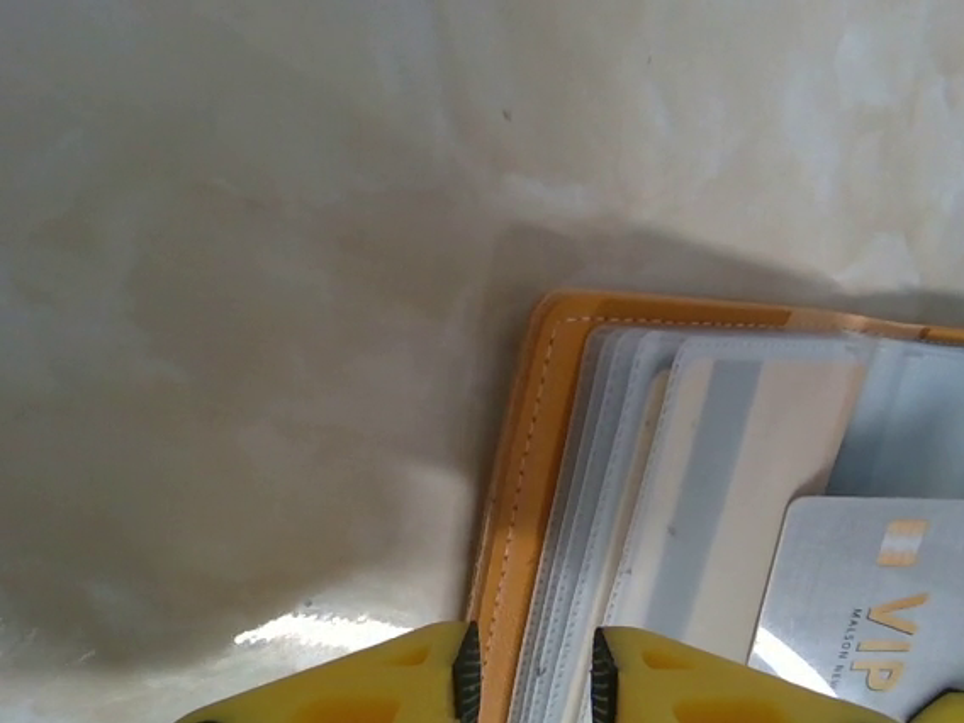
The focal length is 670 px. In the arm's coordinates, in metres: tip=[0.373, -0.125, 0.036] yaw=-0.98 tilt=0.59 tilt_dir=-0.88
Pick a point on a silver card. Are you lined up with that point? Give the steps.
Silver card: at (886, 586)
Where the gripper would land: (480, 594)
Error right in the picture ≈ 0.085 m
Error up in the picture ≈ -0.020 m
Picture right, in the arm's axes = (cos(yaw), sin(yaw)) = (cos(-0.98), sin(-0.98)) = (0.557, -0.830)
Picture up, in the arm's axes = (-sin(yaw), cos(yaw)) = (0.830, 0.557)
Move = error right × picture right + error up × picture up = 0.085 × (0.557, -0.830) + (-0.020) × (0.830, 0.557) = (0.031, -0.082) m
Target = tip + move = (0.373, -0.125) + (0.031, -0.082) = (0.404, -0.207) m
Distance to move = √(0.031² + (-0.082)²) = 0.088 m
Lined up (within 0.02 m)? 0.088 ≥ 0.02, so no
